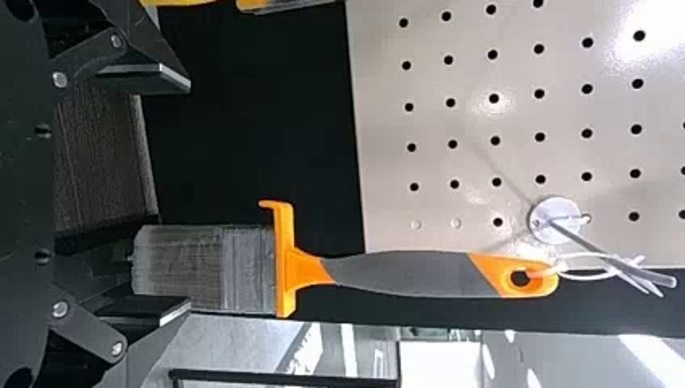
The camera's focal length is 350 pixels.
depth of the bristly orange-grey paintbrush at (388, 274)
Give it in inches. Digits only.
7.2
Along the viewing direction, how far away is the point at (226, 290)? Give it in inches. Digits only.
7.8
What's the depth of the point at (188, 369) in this frame? Give it in inches. Digits only.
49.7
Find the real distance, not the image one, between the point at (247, 188) and the bristly orange-grey paintbrush at (388, 274). Give it in inches. Digits only.
7.8
Along the viewing direction, how far away is the point at (327, 175)? Give it in inches. Digits only.
12.6
